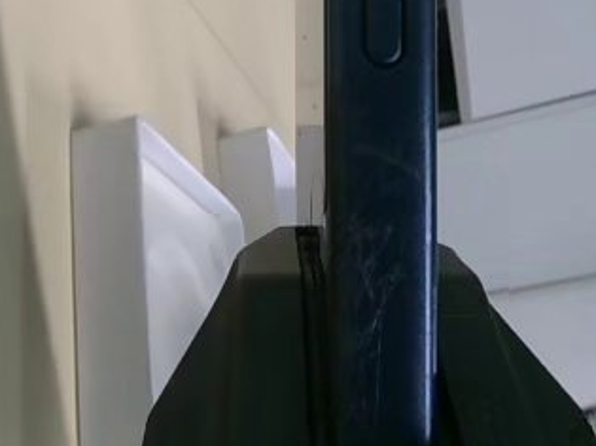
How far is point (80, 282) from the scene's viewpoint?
21.0 centimetres

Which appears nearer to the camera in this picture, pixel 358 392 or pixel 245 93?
pixel 358 392

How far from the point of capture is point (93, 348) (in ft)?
0.670

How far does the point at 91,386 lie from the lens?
20.1cm

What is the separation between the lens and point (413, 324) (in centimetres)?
6.4

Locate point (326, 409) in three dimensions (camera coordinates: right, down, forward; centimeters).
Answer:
(0.2, 1.6, 6.5)

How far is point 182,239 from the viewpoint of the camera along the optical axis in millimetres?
275

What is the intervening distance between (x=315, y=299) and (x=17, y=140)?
0.150 meters

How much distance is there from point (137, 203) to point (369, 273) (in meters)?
0.164

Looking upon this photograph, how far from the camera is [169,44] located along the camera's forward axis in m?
0.347

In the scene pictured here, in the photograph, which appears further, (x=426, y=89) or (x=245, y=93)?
(x=245, y=93)

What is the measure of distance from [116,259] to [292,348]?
5.96 inches

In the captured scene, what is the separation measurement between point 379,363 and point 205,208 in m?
0.248

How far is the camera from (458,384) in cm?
6.7

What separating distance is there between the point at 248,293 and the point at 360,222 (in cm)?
1.6

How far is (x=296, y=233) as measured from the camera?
0.091m

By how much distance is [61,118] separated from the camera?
227 millimetres

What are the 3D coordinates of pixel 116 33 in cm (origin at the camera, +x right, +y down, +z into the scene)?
(-7.1, -7.4, 28.6)

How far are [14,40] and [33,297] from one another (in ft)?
0.246

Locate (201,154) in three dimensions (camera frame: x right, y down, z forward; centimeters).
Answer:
(-4.7, -3.3, 36.0)
